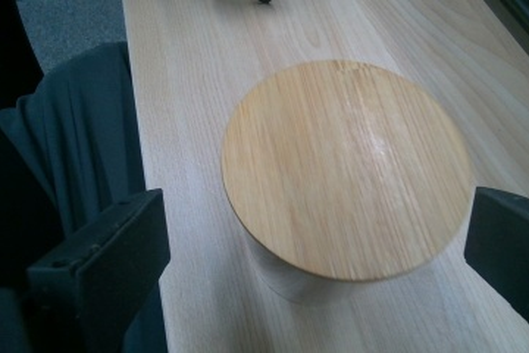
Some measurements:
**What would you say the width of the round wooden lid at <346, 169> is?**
Probably around 0.066 m.

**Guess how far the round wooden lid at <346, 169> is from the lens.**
Roughly 0.083 m from the viewpoint.

